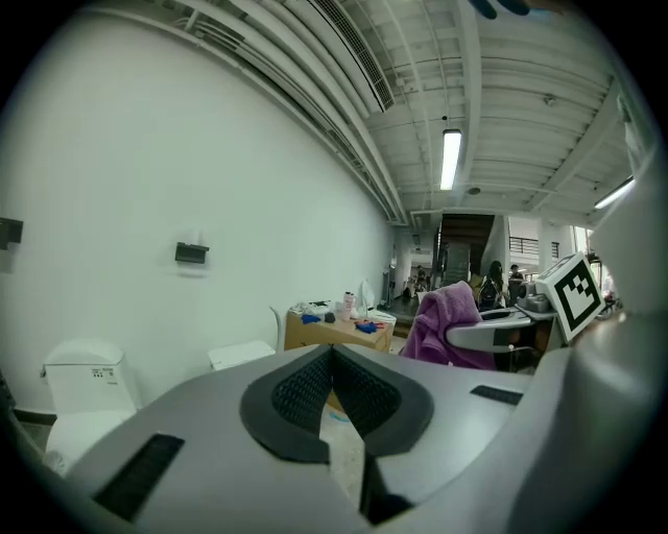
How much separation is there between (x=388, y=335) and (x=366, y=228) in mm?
1926

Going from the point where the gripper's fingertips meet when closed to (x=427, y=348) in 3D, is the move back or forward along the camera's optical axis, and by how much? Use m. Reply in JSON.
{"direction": "forward", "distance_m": 0.062}

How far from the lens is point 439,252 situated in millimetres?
3730

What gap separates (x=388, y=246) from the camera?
3.954 metres

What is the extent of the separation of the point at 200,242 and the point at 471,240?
463.8 cm

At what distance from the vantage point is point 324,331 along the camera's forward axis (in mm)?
1117

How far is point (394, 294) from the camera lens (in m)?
4.171

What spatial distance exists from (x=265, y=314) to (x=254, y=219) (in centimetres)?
71.6

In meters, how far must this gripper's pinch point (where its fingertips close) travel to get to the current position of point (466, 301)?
0.160

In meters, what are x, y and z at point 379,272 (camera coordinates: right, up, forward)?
(1.039, -0.091, 3.437)

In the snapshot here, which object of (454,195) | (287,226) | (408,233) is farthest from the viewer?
(408,233)

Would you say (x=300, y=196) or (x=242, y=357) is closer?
(x=242, y=357)

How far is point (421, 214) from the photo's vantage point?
10.480 ft

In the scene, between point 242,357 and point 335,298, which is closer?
point 242,357

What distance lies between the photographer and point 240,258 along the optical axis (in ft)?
3.131

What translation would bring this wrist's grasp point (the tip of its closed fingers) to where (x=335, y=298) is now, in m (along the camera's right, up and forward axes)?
(0.027, -0.333, 1.881)

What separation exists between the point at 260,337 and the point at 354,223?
73.62 inches

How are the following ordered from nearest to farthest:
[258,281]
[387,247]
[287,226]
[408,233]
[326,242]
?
[258,281]
[287,226]
[326,242]
[387,247]
[408,233]

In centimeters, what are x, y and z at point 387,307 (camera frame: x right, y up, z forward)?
(129.9, -91.4, 356.4)

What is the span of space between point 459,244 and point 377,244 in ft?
5.882

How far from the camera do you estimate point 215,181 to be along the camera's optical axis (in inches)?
29.32

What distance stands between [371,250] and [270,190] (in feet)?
7.202

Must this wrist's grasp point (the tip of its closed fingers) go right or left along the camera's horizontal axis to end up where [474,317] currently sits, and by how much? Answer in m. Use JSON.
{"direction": "right", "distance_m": 0.162}

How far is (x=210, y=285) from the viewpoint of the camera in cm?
79.7

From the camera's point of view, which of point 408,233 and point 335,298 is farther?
point 408,233

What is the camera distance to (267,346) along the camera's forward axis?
95.9 cm

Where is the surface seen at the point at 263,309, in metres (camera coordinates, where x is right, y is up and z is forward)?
(-0.528, -0.310, 1.127)
